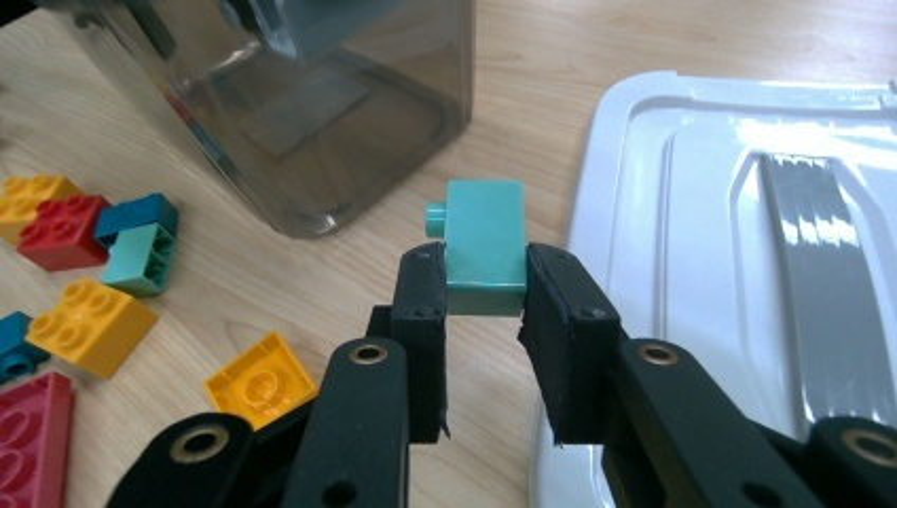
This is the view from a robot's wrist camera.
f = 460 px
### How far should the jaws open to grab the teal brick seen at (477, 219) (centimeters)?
1.8cm, roughly.

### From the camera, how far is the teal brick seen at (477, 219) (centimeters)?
Its depth is about 11.4cm.

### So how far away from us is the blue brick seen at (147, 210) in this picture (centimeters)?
It's 22.4cm away.

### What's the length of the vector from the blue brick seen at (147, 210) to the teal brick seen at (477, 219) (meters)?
It comes to 0.190m.

